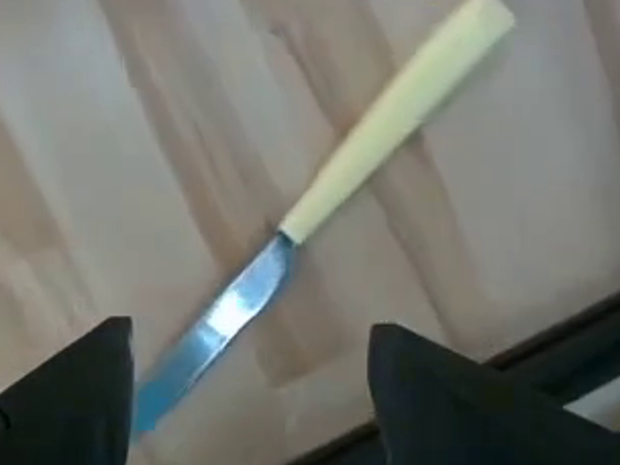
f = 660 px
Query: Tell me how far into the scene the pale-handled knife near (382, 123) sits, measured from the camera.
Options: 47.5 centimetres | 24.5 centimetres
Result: 24.5 centimetres
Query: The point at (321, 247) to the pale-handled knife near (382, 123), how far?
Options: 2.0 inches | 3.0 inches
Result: 2.0 inches
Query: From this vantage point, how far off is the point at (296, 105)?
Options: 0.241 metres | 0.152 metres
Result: 0.241 metres
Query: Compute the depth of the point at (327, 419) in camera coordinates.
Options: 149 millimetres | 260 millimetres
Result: 260 millimetres
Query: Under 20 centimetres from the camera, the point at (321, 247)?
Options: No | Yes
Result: No
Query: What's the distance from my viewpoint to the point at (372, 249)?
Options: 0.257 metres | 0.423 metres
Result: 0.257 metres
